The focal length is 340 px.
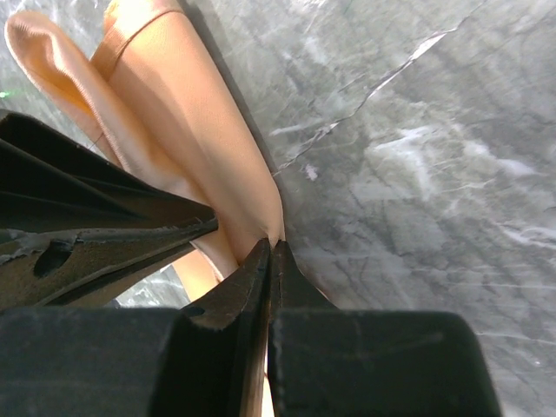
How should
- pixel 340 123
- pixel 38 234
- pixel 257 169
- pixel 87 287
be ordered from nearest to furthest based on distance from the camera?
pixel 38 234, pixel 87 287, pixel 340 123, pixel 257 169

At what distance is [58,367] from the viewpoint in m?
0.031

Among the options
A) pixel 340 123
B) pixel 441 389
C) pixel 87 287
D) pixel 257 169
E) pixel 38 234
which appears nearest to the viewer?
pixel 441 389

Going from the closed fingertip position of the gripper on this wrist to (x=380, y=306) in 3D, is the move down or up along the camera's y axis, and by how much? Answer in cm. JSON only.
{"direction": "down", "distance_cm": 2.1}

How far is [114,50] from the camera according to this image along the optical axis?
0.139 metres

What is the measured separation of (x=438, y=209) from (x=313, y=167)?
0.047 metres

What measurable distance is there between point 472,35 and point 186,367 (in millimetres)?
99

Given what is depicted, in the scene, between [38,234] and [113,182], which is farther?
[113,182]

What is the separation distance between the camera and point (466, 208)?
0.340 ft

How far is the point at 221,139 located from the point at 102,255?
0.066m

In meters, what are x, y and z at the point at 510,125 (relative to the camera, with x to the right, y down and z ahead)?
(0.060, -0.021, 0.090)

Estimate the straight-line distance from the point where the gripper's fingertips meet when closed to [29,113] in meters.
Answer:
0.246

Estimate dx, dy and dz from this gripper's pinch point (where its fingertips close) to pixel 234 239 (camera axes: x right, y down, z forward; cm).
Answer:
(-1.8, -0.3, 0.9)

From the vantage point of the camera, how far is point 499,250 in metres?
0.102

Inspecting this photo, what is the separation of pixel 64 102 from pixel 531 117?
0.529 feet

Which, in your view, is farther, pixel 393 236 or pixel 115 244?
pixel 393 236

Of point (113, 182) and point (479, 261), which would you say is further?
point (113, 182)

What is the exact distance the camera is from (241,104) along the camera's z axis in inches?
5.50

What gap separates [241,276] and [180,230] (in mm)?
36

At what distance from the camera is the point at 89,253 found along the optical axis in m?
0.086

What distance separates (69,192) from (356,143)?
93 mm

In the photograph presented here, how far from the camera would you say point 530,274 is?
0.100 meters

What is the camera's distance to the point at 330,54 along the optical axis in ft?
0.363

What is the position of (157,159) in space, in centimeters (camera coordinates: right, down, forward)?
(-5.5, -2.1, 14.8)

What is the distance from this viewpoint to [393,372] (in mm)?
30

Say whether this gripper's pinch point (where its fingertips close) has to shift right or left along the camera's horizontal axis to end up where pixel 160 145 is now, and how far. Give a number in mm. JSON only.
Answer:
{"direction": "left", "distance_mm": 50}

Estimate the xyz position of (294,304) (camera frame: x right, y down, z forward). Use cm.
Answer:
(0.2, 2.3, 8.0)
